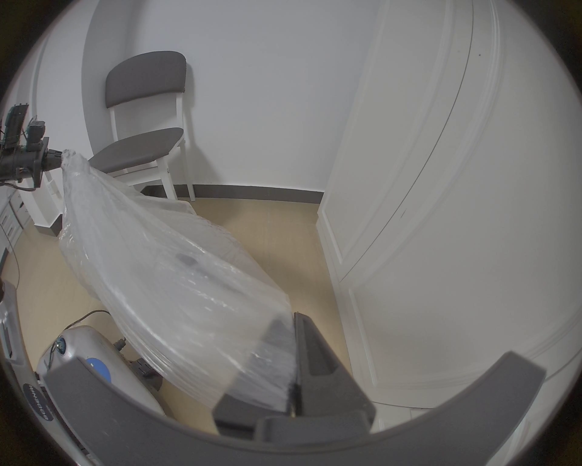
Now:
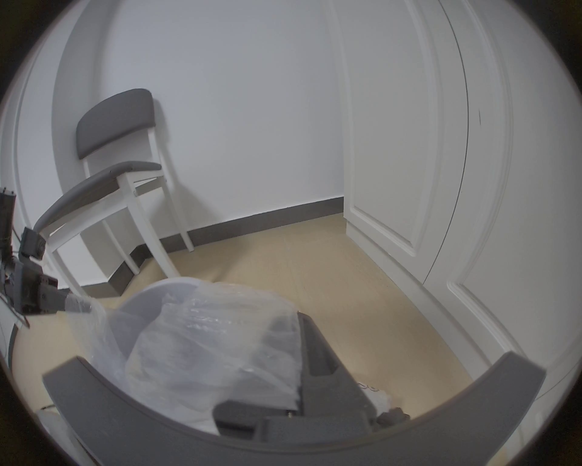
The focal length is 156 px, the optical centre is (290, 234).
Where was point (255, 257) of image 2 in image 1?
[242, 221]
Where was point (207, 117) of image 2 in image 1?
[232, 95]
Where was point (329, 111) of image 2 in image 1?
[341, 121]
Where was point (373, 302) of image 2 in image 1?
[308, 279]
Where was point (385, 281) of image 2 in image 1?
[323, 270]
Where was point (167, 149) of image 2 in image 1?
[190, 113]
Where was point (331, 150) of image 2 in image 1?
[331, 153]
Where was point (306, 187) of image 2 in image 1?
[299, 176]
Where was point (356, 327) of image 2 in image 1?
[290, 290]
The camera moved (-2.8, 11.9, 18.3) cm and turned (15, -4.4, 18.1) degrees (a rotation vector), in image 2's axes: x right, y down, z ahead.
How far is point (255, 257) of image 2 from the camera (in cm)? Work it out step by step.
Same point in image 1: (242, 221)
Lens distortion: small
Without the rotation = (242, 221) rotated by (-15, 4.4, -18.1) degrees = (259, 275)
Disparity in y = 275 − 257 = 18 px
Pixels from centre = 275 − 234 = 41 px
Depth = (focal length × move down − pixels from centre × move ahead) / disparity = (156 × 11.9 − 41 × 18.3) / 18 = (1856.4 − 750.3) / 18 = 1106.1 / 18 = 61.4 cm
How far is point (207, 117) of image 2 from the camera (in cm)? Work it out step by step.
Same point in image 1: (232, 95)
Lens distortion: too large to triangulate
Estimated depth ≈ 49.0 cm
